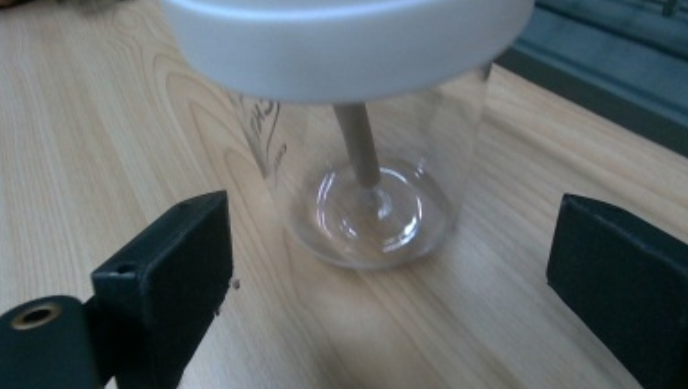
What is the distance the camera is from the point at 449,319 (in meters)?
0.130

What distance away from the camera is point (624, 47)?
182 millimetres

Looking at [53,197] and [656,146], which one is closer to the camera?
[656,146]

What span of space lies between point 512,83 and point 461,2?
0.159 meters

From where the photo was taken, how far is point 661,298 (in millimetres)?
63

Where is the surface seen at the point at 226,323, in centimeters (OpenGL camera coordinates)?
(-4.2, -4.6, -13.9)

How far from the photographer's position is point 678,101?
0.532ft

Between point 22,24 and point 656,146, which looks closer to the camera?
point 656,146

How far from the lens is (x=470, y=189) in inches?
6.39

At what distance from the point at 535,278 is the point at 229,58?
0.399 ft

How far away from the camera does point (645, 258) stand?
66 mm

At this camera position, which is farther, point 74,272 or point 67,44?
point 67,44

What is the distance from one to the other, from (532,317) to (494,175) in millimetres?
62

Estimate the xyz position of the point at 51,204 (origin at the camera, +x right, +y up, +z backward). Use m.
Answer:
(-0.139, -0.005, -0.186)

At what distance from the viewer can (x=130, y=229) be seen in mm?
171

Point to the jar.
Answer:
(366, 150)

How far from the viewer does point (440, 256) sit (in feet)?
0.475
